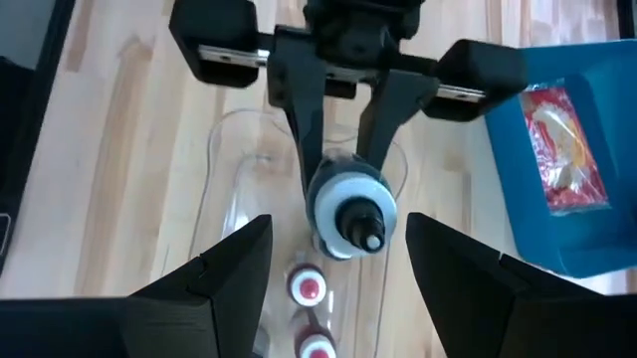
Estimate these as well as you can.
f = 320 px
Can you tell how far the spot at pixel (623, 89) is from the camera? Use a full sentence.
The range from the camera to the spot at pixel (623, 89) is 40.3 cm.
Which of these is closer to the viewer: the spot at pixel (232, 273) or the spot at pixel (321, 310)? Use a full sentence.
Between the spot at pixel (232, 273) and the spot at pixel (321, 310), the one closer to the camera is the spot at pixel (232, 273).
What is the depth value of the spot at pixel (442, 22)? Use a full sentence.
The distance between the lens and the spot at pixel (442, 22) is 43.0 cm.
